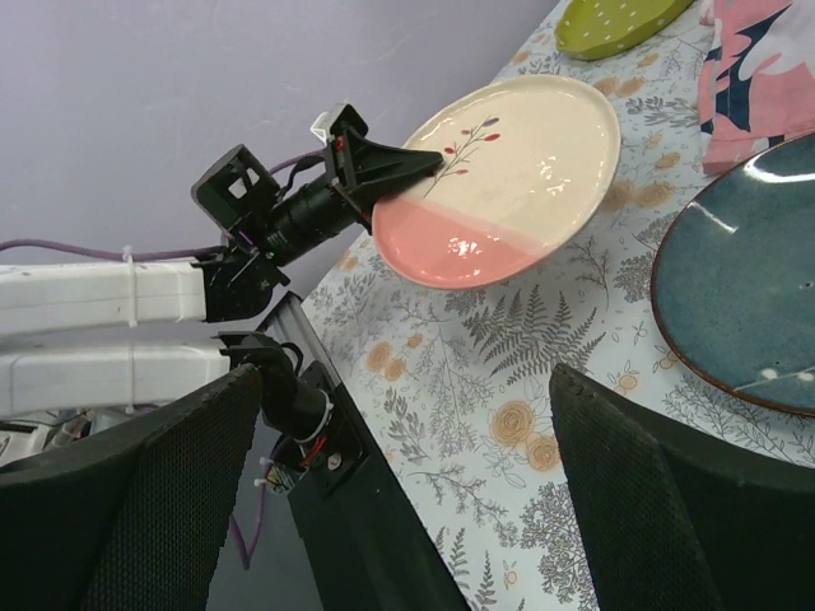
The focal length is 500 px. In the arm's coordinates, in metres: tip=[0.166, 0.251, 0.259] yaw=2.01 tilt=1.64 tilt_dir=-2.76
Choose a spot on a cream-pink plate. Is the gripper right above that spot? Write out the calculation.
Cream-pink plate: pixel (527, 145)
Where the gripper would land: (684, 577)
Gap right in the image ~ 0.029 m (as if seen from straight overhead; perspective puts the point's pixel left of the landing spot)
Gap up in the image ~ 0.279 m
Image right, in the arm's axes = (cos(yaw), sin(yaw)) = (cos(2.01), sin(2.01)) = (-0.425, 0.905)
Image up, in the arm's axes = (-sin(yaw), cos(yaw)) = (-0.905, -0.425)
Move = gap right * image right + gap up * image up = 0.029 * (-0.425, 0.905) + 0.279 * (-0.905, -0.425) = (-0.265, -0.092) m
Goal = tip + move = (0.166, 0.251) + (-0.265, -0.092) = (-0.099, 0.159) m
Distance to move = sqrt((-0.265)**2 + (-0.092)**2) = 0.281 m
Lined up (within 0.02 m)? 0.281 >= 0.02, so no
